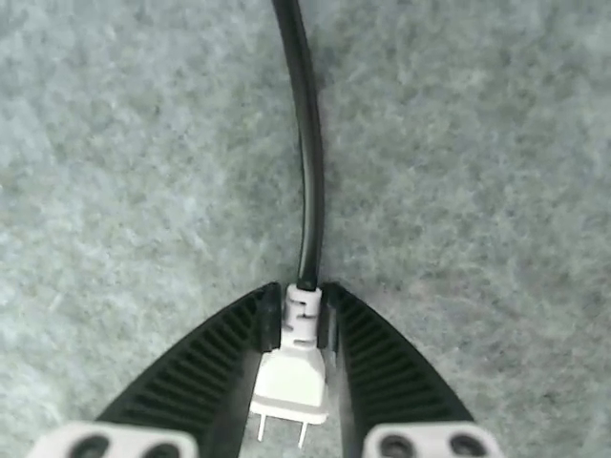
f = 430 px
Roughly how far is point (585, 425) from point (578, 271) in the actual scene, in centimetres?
That's roughly 5.5 cm.
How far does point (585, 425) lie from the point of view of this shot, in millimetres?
Its depth is about 134 mm.
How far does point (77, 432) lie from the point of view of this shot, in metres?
The camera is 0.071 m from point (77, 432).
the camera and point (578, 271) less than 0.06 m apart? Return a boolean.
False
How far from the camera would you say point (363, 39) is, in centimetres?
The camera is 9.8 cm from point (363, 39).
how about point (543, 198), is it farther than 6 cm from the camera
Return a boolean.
True
